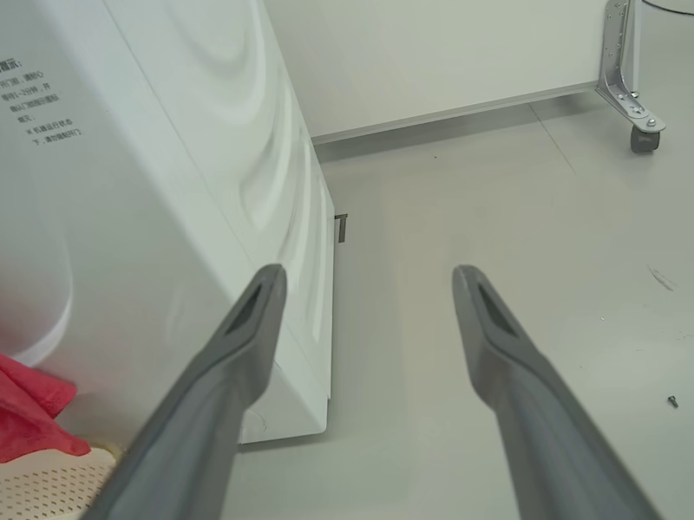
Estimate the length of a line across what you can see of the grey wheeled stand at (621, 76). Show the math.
Actual span ≈ 24.6 cm
Opposite edges: (604, 19), (644, 153)
Span in pixels = √((644 - 604)² + (153 - 19)²) = 140 px
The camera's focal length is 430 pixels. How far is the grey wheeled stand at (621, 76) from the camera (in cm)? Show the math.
Distance from the camera = focal length × actual span / span in pixels = 430 × 24.6 / 140 = 75.6 cm
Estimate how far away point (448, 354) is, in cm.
53.8
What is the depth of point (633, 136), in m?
0.730
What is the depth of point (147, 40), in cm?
25.2
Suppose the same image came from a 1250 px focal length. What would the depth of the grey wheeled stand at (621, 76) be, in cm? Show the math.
Distance from the camera = focal length × actual span / span in pixels = 1250 × 24.6 / 140 = 219.6 cm
